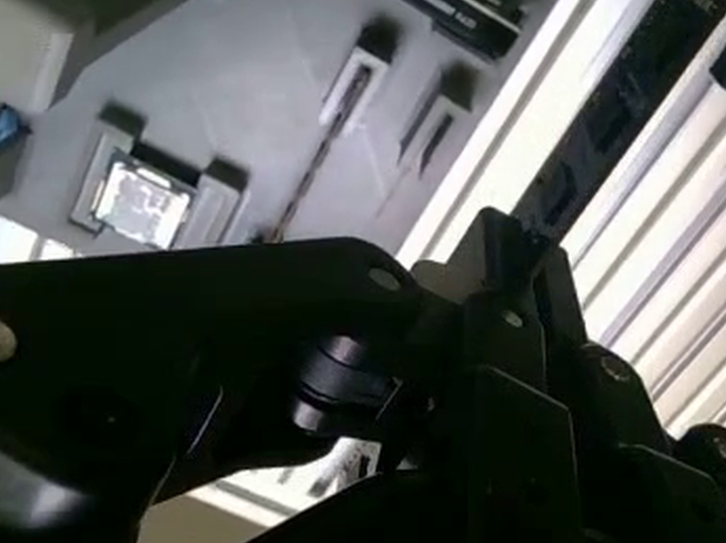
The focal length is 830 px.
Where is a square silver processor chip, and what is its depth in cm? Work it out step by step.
Position in the image: (141, 204)
Endpoints: (103, 184), (182, 224)
Apparent size = sqrt((182 - 103)**2 + (224 - 184)**2) = 89 px
Physical size ~ 3.5 cm
Distance from the camera = focal length * physical size / apparent size = 830 * 3.5 / 89 = 32.6 cm
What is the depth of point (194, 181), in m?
0.357
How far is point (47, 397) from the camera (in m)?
0.070
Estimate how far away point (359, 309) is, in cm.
10.3
